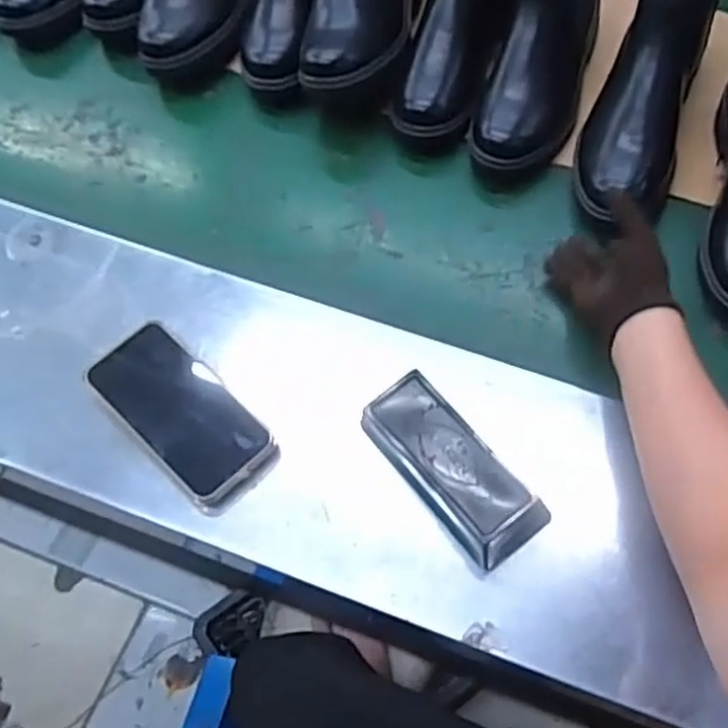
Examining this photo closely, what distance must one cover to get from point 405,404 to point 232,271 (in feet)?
0.806

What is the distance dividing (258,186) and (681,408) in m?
0.484

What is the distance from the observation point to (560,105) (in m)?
0.753

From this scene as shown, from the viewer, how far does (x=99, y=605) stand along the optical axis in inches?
52.42

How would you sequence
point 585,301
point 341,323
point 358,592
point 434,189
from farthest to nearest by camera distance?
point 434,189 → point 341,323 → point 585,301 → point 358,592

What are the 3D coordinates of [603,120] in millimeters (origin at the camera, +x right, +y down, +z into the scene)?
(230, -221, 711)

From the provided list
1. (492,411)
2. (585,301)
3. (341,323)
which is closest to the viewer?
(585,301)

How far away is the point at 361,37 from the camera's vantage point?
78.4 centimetres

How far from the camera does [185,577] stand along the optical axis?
4.428 ft

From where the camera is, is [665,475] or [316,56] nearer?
[665,475]

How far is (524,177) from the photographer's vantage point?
0.757 meters

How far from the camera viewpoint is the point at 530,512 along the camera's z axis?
0.523m

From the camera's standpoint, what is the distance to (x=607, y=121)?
0.704 m

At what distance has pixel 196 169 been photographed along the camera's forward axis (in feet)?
2.679

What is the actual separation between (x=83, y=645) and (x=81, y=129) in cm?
87.7

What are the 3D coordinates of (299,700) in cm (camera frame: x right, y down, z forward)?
(-5.1, 28.2, 59.2)

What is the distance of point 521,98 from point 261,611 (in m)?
0.759

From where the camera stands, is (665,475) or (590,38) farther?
(590,38)

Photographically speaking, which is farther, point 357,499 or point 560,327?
point 560,327

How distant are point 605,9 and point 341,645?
0.690 m

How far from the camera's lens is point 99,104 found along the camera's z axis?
87.3 cm

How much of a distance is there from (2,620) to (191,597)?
32.6 centimetres

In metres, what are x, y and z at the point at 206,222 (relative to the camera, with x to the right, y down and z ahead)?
(-0.144, -0.128, 0.774)
